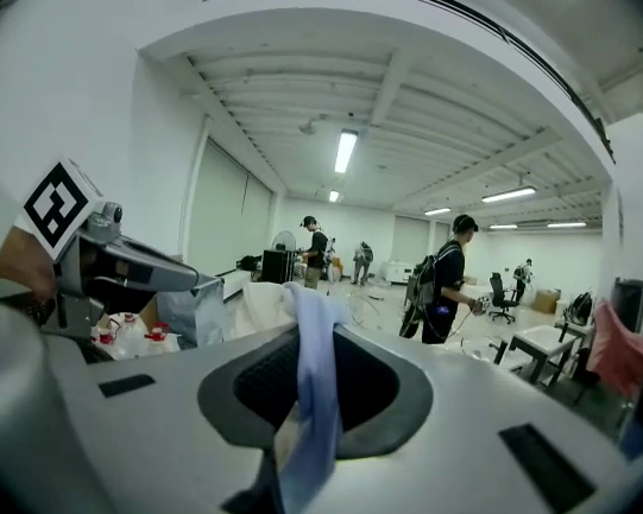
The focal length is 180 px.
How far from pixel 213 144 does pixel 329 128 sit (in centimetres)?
172.2

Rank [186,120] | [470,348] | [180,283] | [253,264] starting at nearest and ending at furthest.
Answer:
[180,283] → [470,348] → [186,120] → [253,264]

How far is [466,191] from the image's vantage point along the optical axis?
3318 mm

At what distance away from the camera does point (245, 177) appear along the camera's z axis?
336.8 centimetres

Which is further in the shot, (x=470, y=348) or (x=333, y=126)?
(x=333, y=126)

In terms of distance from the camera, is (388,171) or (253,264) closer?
(388,171)

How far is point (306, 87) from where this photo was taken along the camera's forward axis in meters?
1.368

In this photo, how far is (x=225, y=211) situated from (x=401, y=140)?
10.104ft

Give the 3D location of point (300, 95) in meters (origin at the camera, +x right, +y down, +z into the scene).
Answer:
(-0.237, -1.745, 1.502)

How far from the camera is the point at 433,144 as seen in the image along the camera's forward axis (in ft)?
6.635

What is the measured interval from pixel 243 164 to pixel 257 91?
5.934ft

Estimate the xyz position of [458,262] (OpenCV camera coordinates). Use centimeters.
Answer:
(104.9, 6.7, 119.6)

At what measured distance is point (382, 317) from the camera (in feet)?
11.116

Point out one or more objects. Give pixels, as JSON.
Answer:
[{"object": "blue cloth", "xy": [315, 399]}]

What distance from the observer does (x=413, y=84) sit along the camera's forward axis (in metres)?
1.110

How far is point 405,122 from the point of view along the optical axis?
5.595 feet

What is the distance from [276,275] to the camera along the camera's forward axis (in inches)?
120.15

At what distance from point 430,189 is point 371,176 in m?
1.466
